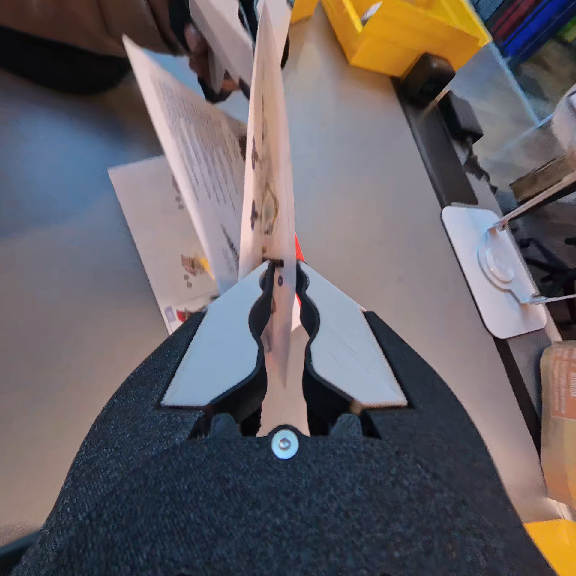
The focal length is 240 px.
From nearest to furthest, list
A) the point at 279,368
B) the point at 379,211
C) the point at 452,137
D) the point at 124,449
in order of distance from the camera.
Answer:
the point at 124,449 < the point at 279,368 < the point at 379,211 < the point at 452,137

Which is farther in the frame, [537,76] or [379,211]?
[537,76]

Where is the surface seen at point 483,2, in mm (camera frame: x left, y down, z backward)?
(-2740, -3998, -3388)

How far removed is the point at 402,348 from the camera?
0.260 feet

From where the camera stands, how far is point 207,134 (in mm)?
147

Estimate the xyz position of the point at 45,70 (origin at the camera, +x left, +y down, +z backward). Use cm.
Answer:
(23.1, -20.8, -23.0)

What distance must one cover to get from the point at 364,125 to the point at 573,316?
7.001 ft

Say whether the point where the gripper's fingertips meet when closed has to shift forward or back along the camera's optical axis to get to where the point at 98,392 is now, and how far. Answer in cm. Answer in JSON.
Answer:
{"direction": "forward", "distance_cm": 2.8}

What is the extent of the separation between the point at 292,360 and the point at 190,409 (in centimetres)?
18.3

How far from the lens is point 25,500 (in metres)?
0.152

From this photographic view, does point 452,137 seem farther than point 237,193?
Yes

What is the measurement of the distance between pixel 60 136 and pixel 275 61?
0.789 ft

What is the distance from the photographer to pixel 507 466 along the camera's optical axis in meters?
0.290

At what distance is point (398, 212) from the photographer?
0.369 metres

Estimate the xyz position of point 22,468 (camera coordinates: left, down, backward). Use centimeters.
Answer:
(17.1, 11.6, -15.6)

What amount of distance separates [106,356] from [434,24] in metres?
0.681

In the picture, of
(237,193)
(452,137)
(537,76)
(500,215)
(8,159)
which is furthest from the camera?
(537,76)

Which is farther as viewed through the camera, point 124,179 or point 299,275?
point 124,179

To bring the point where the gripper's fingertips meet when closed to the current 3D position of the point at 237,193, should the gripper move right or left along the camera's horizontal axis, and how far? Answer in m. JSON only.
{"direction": "left", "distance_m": 0.039}

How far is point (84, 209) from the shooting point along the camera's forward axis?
21.7cm

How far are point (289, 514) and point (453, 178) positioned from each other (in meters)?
0.577

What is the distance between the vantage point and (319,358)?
7.6cm

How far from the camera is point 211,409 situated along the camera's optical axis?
63 millimetres

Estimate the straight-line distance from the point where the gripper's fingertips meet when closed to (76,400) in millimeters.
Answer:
182

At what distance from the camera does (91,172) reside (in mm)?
228

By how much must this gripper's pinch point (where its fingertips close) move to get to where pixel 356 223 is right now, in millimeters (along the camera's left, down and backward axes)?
(-94, -74, -178)

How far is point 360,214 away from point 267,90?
0.247 metres
